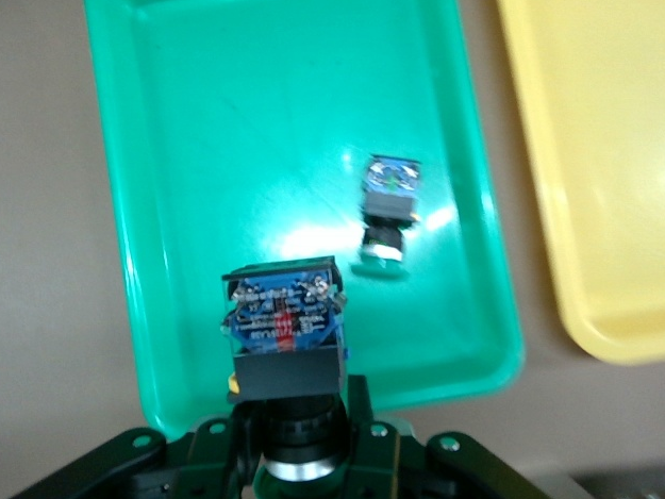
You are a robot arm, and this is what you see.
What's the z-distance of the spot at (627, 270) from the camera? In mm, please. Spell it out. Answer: Two hundred eighty-four millimetres.
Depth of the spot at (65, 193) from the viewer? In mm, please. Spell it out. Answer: Three hundred four millimetres.
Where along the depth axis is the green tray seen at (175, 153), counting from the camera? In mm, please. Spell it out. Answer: Three hundred one millimetres.
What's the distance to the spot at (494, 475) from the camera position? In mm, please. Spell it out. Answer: Ninety-six millimetres.
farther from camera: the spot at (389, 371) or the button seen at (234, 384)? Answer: The spot at (389, 371).
